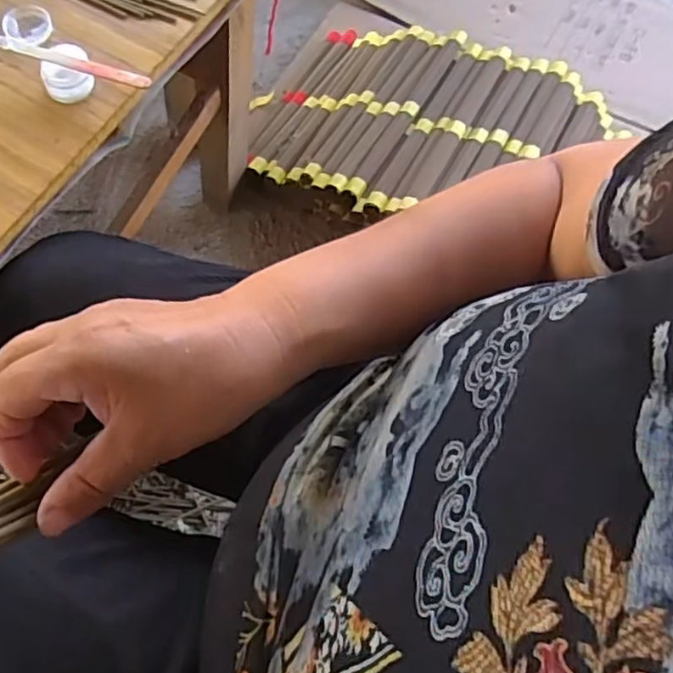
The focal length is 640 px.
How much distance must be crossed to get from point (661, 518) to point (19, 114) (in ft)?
1.485

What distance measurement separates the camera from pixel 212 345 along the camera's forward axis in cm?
23.4

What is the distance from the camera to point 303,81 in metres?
0.962

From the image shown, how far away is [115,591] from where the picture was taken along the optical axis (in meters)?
0.375

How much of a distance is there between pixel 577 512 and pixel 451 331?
3.88 inches

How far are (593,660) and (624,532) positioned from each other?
0.031 meters

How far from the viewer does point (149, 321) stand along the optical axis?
23.4cm

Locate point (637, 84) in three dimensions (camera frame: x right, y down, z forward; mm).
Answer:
(455, -404, 1106)

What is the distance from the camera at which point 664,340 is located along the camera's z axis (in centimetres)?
18.4

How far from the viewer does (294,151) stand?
881 millimetres

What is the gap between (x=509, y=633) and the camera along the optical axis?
176 mm

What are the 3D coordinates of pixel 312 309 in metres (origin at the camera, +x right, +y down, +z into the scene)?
(-0.012, -0.012, 0.256)

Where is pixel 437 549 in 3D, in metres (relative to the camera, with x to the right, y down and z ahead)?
(0.026, 0.061, 0.203)

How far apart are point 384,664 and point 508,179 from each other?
23.1 cm

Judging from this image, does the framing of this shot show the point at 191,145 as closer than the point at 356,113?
Yes

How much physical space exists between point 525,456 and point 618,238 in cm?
11.2

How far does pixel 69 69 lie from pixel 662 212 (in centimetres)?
37.9

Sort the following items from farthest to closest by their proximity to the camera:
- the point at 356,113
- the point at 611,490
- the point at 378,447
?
the point at 356,113 > the point at 378,447 > the point at 611,490

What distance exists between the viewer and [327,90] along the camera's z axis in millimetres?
930

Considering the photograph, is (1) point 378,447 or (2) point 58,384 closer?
(2) point 58,384

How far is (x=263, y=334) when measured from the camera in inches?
9.60

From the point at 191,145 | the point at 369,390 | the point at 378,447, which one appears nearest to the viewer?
the point at 378,447

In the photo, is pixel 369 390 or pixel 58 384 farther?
pixel 369 390
